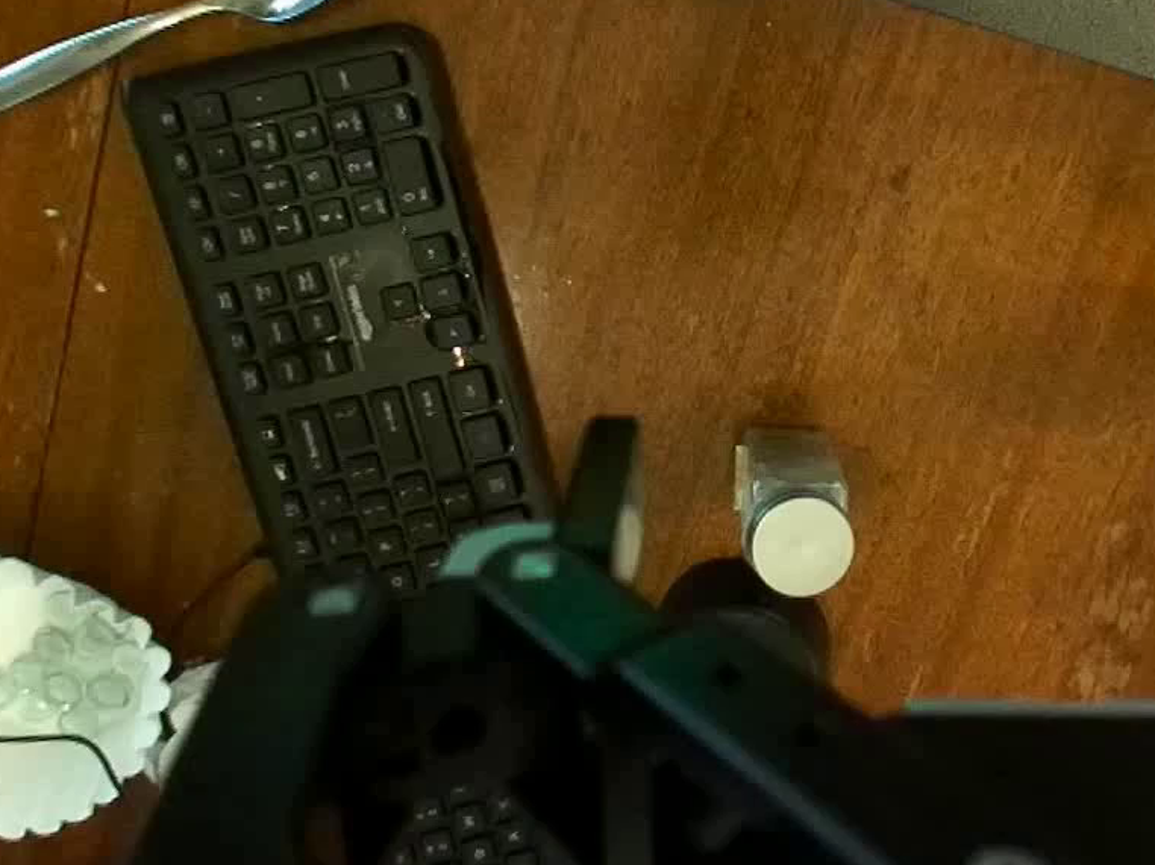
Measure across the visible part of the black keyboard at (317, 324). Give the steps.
Real size ≈ 13.7 cm
Opposite edges: (207, 356), (497, 273)
Size in the image = √((497 − 207)² + (356 − 273)²) = 302 px
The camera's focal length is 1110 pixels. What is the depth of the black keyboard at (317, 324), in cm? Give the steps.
Depth = focal length × real size / size in the image = 1110 × 13.7 / 302 = 50.4 cm
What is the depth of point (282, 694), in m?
0.094
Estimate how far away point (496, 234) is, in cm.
52.7
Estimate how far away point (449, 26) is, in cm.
50.8
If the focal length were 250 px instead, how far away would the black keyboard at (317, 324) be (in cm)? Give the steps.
Depth = focal length × real size / size in the image = 250 × 13.7 / 302 = 11.3 cm
